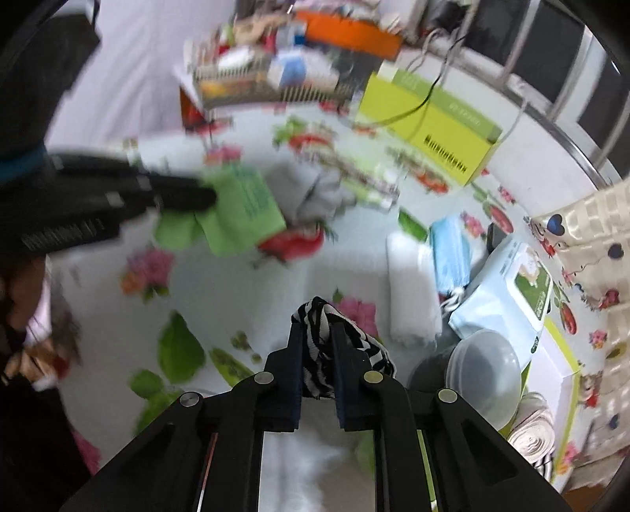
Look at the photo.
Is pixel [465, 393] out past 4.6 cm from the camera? yes
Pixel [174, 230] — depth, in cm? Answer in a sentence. I'd say 12.5 cm.
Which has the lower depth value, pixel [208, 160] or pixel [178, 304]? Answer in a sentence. Pixel [178, 304] is closer to the camera.
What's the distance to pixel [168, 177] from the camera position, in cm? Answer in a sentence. Pixel [168, 177] sits about 11.4 cm away.
